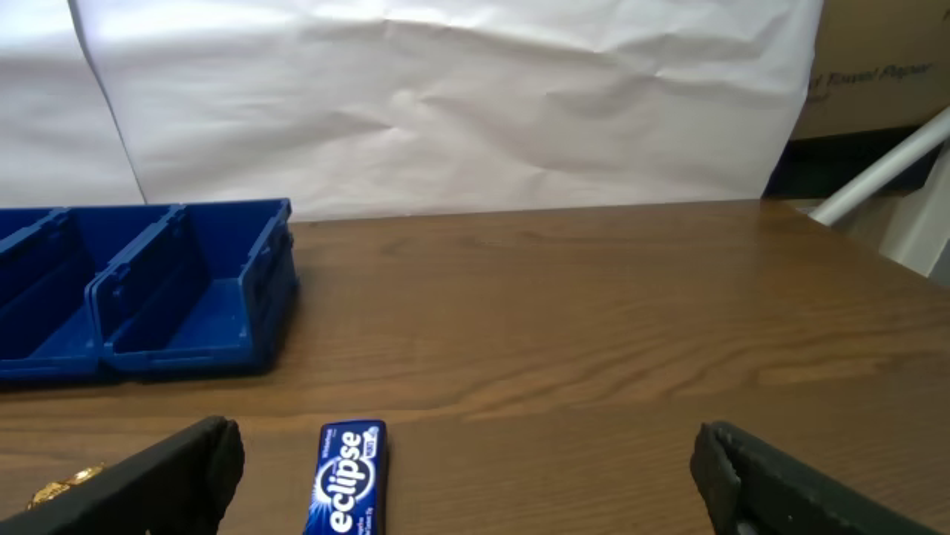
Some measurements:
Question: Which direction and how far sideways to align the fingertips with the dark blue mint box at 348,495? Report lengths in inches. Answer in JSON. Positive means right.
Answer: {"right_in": -2.6}

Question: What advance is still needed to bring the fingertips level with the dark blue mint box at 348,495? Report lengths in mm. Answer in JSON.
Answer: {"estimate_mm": 93}

